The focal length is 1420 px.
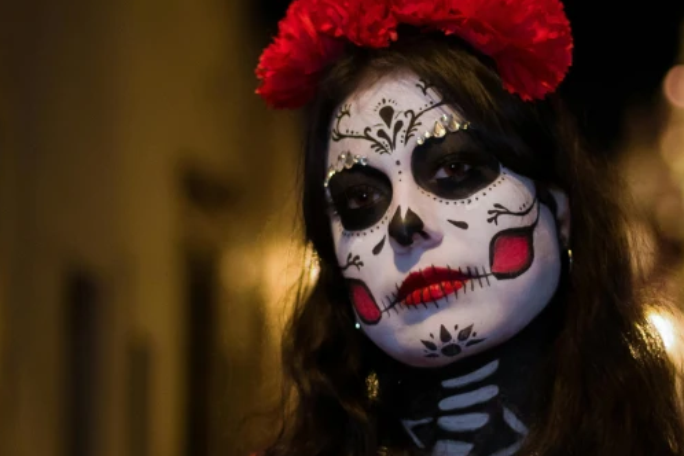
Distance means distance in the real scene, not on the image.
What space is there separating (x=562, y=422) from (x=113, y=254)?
14.4 feet

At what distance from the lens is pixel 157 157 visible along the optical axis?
7.67 metres

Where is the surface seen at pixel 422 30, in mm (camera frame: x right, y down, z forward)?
(126, -309, 2224)

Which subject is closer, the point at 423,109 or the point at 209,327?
the point at 423,109

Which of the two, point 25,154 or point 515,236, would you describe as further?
point 25,154

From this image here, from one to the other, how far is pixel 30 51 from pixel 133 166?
7.50ft

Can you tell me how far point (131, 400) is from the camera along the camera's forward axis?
7.05 meters

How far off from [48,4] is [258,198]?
8.18m

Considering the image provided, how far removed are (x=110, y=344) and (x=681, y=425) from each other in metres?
4.23

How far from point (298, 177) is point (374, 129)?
0.26 meters

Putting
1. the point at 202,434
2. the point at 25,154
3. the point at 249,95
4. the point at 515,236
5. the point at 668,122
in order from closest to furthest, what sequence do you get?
the point at 515,236 < the point at 25,154 < the point at 202,434 < the point at 249,95 < the point at 668,122

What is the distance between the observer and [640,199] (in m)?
2.49

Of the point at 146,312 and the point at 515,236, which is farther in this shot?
the point at 146,312

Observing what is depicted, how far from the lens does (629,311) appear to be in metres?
2.31

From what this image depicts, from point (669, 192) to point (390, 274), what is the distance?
94.2 feet

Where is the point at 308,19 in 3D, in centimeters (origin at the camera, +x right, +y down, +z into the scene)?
(-5, -33, 226)

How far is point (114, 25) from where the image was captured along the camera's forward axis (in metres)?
6.34

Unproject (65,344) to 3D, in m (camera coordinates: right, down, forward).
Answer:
(-1.03, 0.43, 5.40)

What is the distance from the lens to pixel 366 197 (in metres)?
2.21

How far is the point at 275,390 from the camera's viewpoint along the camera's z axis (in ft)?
8.28

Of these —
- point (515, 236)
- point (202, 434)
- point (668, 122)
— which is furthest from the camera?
point (668, 122)

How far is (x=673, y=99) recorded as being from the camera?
3516 cm

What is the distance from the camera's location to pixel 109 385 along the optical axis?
616cm
